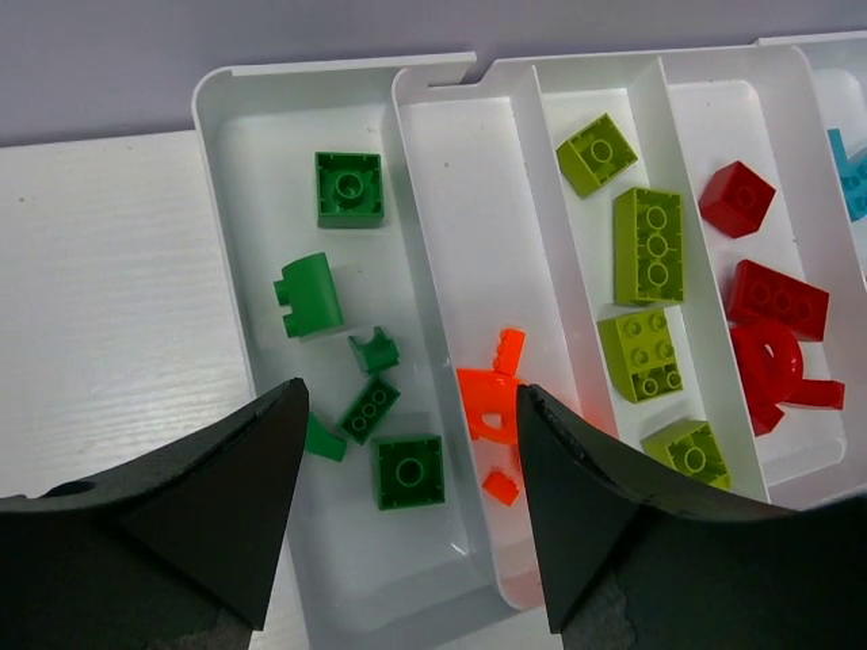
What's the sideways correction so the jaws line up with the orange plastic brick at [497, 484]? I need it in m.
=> 0.040 right
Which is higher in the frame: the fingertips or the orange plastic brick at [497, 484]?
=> the fingertips
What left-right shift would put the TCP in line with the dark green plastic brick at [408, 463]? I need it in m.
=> 0.005 left
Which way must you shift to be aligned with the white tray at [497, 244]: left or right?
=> right
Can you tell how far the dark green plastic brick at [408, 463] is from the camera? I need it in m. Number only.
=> 0.250
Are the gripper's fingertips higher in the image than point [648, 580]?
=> yes
